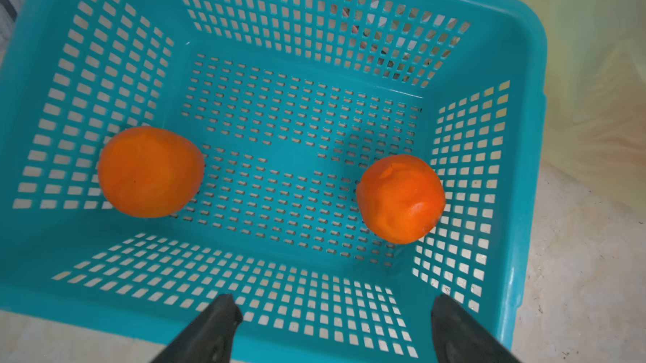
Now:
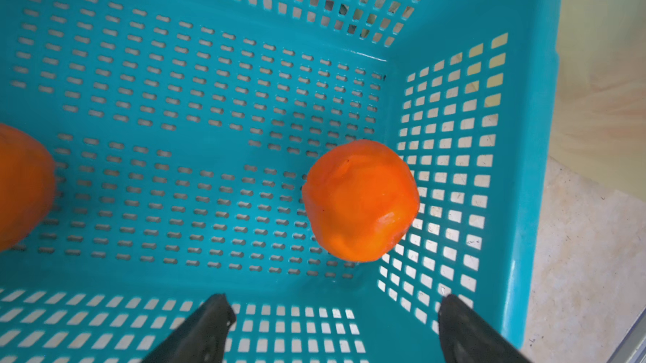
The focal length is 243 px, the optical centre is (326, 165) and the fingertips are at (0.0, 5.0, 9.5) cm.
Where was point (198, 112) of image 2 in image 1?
[286, 133]
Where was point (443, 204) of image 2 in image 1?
[464, 203]
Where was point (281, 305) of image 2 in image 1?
[336, 277]
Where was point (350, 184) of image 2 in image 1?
[393, 182]
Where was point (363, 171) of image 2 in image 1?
[402, 173]
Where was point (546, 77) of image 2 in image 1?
[535, 111]
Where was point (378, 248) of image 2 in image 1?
[413, 229]
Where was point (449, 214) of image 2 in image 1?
[469, 210]
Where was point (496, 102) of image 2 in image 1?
[501, 128]
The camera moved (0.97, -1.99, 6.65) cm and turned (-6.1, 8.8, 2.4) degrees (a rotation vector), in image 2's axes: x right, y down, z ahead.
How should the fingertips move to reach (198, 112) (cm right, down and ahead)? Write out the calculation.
In image 1: (286, 133)
Lens distortion: small
Corrected for the turn = (286, 133) rotated by (6.1, -8.8, -2.4) degrees = (243, 107)
Shift in x = 243 - 198 = 45 px
Pixels from centre = 243 - 326 = -83 px
Depth = (focal length * move right - pixels from centre * move ahead) / shift = (243 * 0.97 - (-83) * 6.65) / 45 = (235.71 - (-551.95)) / 45 = 787.66 / 45 = 17.5 cm
Right of the camera ≈ -9.2 cm
Down from the camera ≈ -3.6 cm
From the fingertips = (right, down, depth) - fingertips = (-9.2, -3.6, 17.5) - (0.0, 5.0, 9.5) = (-9.2, -8.6, 8.0) cm
Between the fingers? no
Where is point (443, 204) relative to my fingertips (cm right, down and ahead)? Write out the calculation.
In image 1: (464, 203)
Lens distortion: small
Corrected for the turn = (464, 203) rotated by (6.1, -8.8, -2.4) degrees = (418, 170)
Shift in y = 170 - 204 = -34 px
Pixels from centre = 170 - 165 = 5 px
Depth = (focal length * move down - pixels from centre * move ahead) / shift = (243 * (-1.99) - 5 * 6.65) / (-34) = (-483.57 - 33.25) / (-34) = -516.82 / (-34) = 15.2 cm
Right of the camera = (x - centre x) * depth / focal length = (443 - 326) * 15.2 / 243 = 7.3 cm
Down from the camera = (y - centre y) * depth / focal length = (204 - 165) * 15.2 / 243 = 2.4 cm
From the fingertips = (right, down, depth) - fingertips = (7.3, 2.4, 15.2) - (0.0, 5.0, 9.5) = (7.3, -2.6, 5.7) cm
Between the fingers? no
